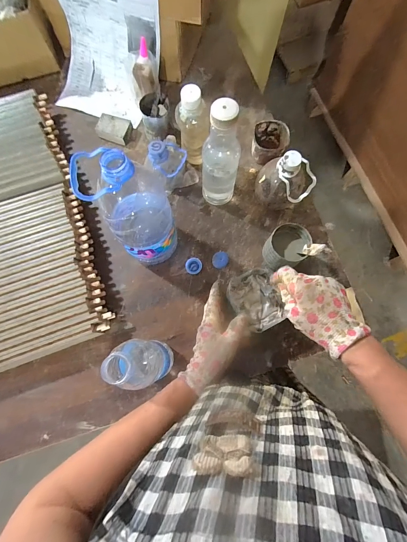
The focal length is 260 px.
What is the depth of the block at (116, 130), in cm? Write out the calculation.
Edge pixels: (96, 123), (131, 135)
Physical size ≈ 8.1 cm
Size in the image = √((131 - 96)² + (135 - 123)²) = 37 px
Distance from the camera = focal length · physical size / size in the image = 260 · 8.1 / 37 = 56.9 cm
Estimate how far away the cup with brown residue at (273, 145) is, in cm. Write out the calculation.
Edge pixels: (263, 120), (263, 165)
Physical size ≈ 9.7 cm
Size in the image = 165 - 120 = 45 px
Distance from the camera = focal length · physical size / size in the image = 260 · 9.7 / 45 = 56.0 cm
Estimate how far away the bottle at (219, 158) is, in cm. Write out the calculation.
Edge pixels: (221, 97), (221, 205)
Physical size ≈ 18.8 cm
Size in the image = 205 - 97 = 108 px
Distance from the camera = focal length · physical size / size in the image = 260 · 18.8 / 108 = 45.3 cm
